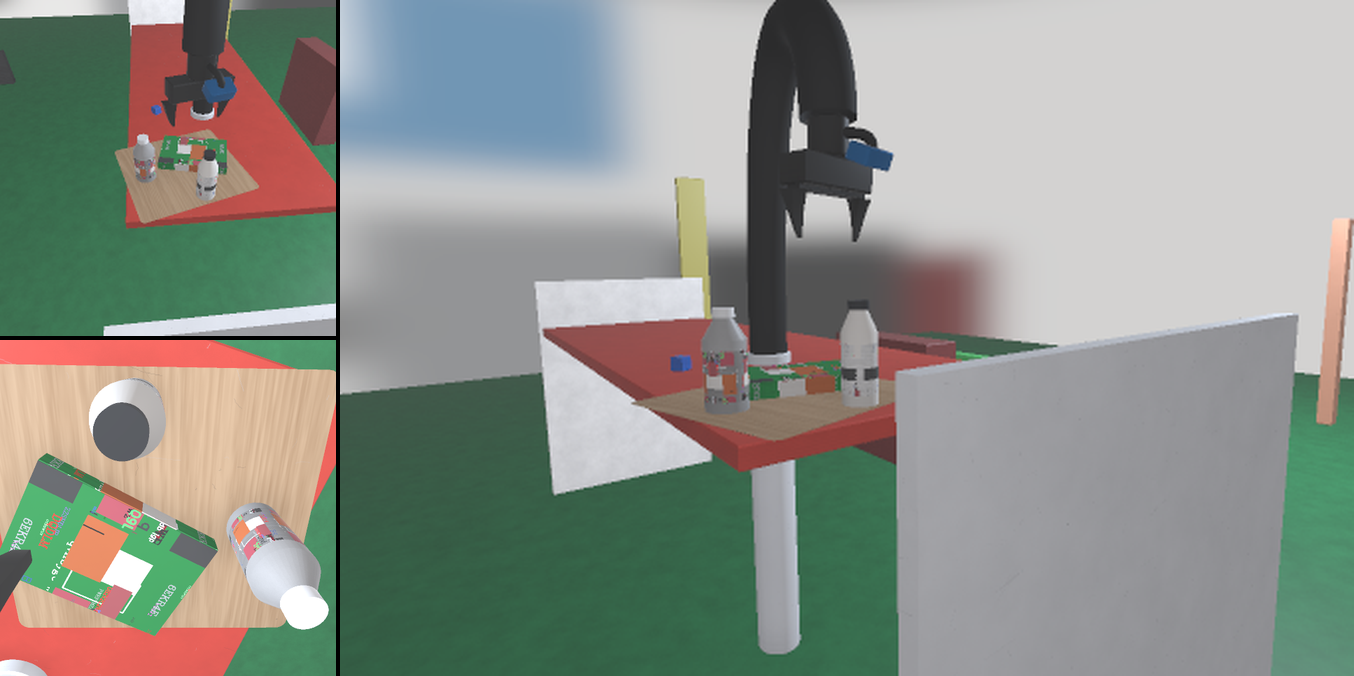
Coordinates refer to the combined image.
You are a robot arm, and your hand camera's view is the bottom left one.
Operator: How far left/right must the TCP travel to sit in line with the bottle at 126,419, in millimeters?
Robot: About 27 mm left, I think.
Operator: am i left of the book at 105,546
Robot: no
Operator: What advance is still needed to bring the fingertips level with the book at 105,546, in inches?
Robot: Around 8 in forward.
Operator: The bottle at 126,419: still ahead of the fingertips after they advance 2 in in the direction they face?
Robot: yes
